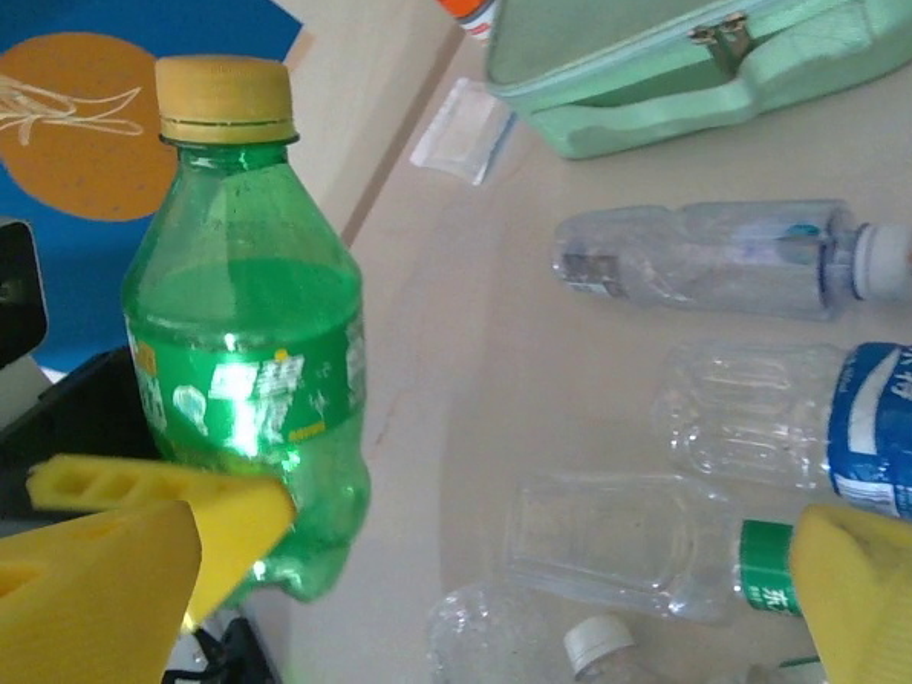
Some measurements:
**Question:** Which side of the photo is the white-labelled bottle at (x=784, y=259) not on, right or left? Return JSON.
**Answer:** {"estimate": "left"}

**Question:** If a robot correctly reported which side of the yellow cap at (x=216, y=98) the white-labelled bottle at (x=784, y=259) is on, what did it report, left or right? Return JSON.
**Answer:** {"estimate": "right"}

